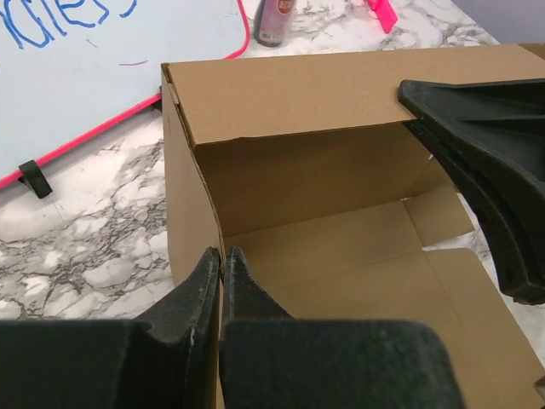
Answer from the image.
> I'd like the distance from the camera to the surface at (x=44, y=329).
About 3.2 cm.
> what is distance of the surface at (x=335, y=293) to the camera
Its depth is about 34.1 cm.
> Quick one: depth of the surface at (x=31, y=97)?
Estimated at 28.6 cm.
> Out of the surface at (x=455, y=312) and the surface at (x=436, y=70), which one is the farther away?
The surface at (x=455, y=312) lies farther out.
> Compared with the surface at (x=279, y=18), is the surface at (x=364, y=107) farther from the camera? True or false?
False.
